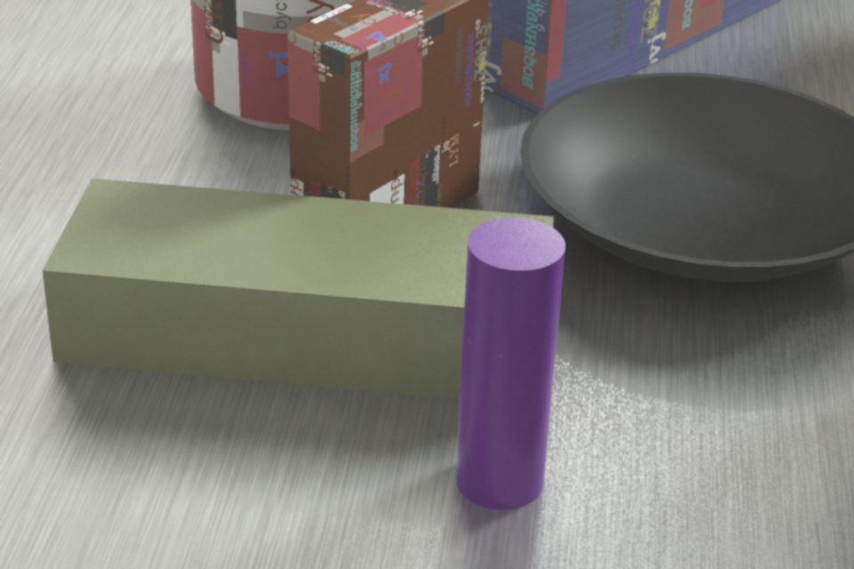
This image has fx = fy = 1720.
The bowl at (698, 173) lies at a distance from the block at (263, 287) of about 0.207 m.
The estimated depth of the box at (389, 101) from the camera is 0.588 m.
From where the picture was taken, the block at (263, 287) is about 0.536 m away.
